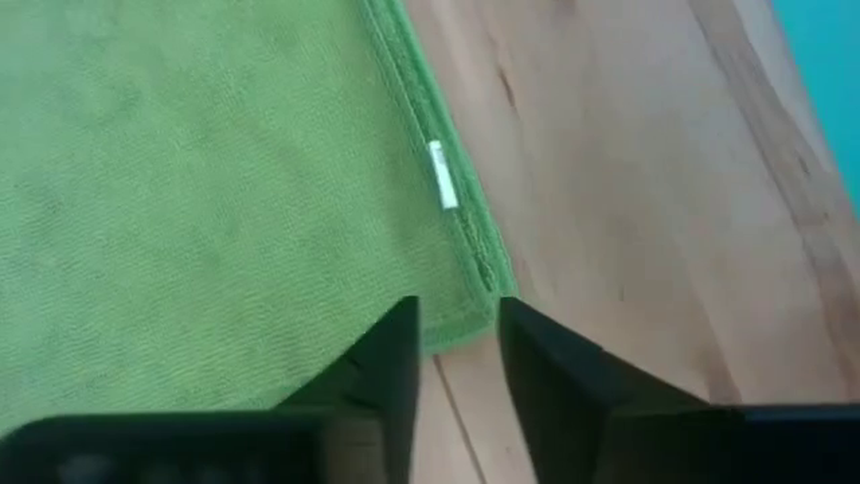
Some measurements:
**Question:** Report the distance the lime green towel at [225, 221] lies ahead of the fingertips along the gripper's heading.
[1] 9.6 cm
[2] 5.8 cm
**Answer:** 2

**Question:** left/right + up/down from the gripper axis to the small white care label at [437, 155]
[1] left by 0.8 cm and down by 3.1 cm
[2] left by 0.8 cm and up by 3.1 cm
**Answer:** 2

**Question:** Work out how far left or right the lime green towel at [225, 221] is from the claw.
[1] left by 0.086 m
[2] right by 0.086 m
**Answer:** 1

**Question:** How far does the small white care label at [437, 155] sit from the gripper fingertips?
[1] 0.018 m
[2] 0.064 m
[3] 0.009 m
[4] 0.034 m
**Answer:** 2

